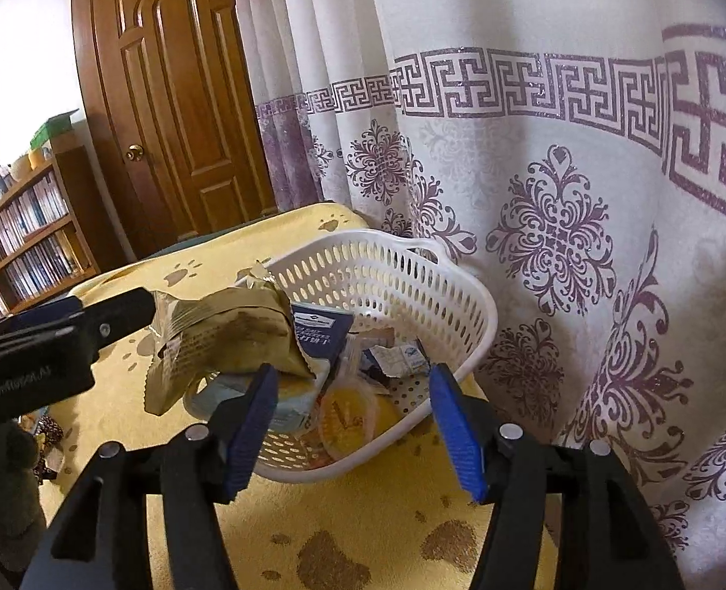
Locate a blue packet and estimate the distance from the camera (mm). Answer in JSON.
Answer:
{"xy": [320, 333], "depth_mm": 206}

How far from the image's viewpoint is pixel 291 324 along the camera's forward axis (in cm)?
15.9

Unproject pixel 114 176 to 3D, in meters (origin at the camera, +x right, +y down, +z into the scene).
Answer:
(-1.102, -0.524, 1.018)

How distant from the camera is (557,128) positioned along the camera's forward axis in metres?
0.172

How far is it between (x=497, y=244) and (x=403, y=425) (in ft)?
0.571

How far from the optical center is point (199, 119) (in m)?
1.028

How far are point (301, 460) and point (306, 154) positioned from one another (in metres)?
0.900

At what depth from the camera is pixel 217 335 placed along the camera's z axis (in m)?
0.137

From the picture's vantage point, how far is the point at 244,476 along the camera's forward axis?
0.070 meters

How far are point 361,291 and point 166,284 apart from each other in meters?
0.307

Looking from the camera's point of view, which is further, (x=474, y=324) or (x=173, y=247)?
(x=173, y=247)

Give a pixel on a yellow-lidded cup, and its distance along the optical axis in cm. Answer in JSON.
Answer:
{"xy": [349, 417], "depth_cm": 15.7}

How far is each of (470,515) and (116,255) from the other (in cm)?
157.8

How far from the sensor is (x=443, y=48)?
6.13 inches

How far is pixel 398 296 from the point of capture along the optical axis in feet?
0.811

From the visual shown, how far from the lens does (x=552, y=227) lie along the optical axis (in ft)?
0.722

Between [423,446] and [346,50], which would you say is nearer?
[423,446]

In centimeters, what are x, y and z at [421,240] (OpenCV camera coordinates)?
(4.2, -3.9, 22.3)

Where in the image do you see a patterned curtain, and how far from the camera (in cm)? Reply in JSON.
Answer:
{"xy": [561, 208], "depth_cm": 20.3}

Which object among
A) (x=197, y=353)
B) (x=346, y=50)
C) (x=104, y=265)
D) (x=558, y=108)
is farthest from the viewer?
(x=104, y=265)

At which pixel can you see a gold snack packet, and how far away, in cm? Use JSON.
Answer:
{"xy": [230, 339], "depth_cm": 14.1}

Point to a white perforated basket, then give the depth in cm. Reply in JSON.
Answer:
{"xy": [407, 282], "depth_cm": 23.6}
